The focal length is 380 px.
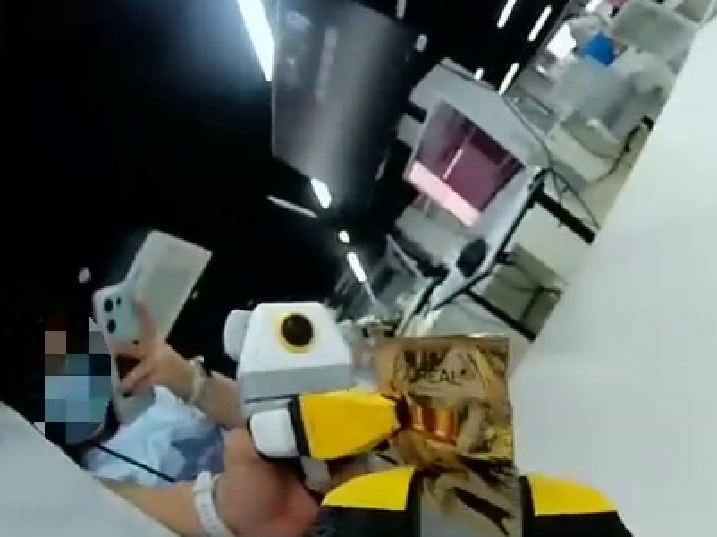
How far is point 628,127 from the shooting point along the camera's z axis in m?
1.943

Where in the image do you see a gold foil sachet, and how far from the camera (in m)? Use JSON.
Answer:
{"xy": [447, 405], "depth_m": 0.106}

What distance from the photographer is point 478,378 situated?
10.0 cm

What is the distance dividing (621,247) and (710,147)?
0.188 meters

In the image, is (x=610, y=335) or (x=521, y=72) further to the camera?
(x=521, y=72)

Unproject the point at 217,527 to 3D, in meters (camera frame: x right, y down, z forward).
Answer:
(-0.129, 0.197, 0.238)

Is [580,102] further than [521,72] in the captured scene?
No

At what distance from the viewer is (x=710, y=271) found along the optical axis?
207mm

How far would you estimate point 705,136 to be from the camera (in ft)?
1.046

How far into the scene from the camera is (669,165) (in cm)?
38.9

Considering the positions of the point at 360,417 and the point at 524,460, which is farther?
the point at 524,460

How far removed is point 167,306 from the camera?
259.8cm

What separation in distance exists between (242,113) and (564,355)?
9.162ft

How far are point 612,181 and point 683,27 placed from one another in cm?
193.4

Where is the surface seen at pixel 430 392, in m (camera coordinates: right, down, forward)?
(0.021, 0.039, 0.111)

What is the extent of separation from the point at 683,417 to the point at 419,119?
0.813 meters

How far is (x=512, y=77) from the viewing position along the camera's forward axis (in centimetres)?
463.0

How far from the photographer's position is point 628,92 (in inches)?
75.51
